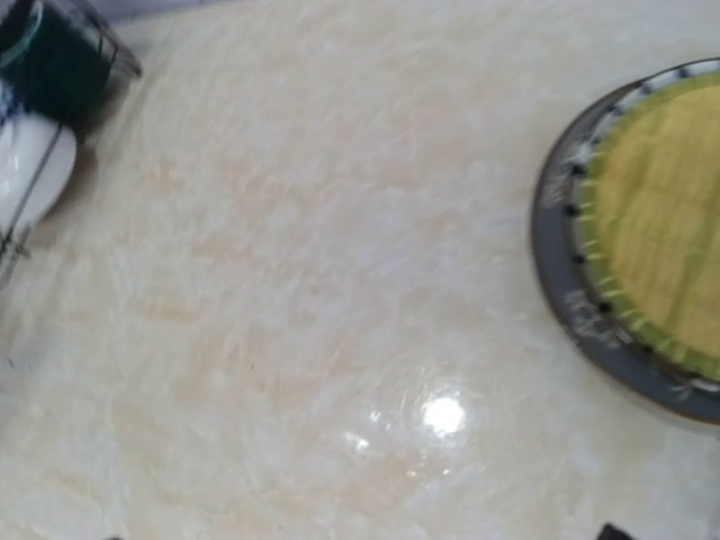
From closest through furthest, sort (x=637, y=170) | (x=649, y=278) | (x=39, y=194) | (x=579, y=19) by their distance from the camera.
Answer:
(x=649, y=278) < (x=637, y=170) < (x=579, y=19) < (x=39, y=194)

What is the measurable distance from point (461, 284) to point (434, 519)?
13.5 centimetres

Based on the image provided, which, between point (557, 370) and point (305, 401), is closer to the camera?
point (557, 370)

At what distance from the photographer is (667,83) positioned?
0.301 metres

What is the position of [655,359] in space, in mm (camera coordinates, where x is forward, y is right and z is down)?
(253, 143, 42)

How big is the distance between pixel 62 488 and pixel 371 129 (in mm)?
346

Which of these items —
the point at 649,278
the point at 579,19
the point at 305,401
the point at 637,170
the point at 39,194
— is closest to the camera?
the point at 649,278

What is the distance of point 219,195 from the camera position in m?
0.434

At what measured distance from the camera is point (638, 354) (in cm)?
26.5

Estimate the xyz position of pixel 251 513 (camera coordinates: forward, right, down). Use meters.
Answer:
(0.323, -0.061, 0.145)

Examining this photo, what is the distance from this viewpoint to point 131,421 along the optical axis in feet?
1.241

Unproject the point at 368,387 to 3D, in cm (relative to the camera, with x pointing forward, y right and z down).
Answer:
(33.2, 0.8, 6.8)

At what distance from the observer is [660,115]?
294mm

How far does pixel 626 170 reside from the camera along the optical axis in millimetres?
292

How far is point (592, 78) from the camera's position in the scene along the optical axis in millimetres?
363

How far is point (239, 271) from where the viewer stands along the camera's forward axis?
1.305 feet

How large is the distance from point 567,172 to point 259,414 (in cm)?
23.4

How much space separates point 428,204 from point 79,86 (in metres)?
0.355

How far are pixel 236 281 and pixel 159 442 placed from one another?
0.399 ft

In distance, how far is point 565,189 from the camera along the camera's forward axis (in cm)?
31.0

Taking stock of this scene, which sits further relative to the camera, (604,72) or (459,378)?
(604,72)

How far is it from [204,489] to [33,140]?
1.069ft

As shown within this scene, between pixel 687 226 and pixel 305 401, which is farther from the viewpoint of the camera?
pixel 305 401
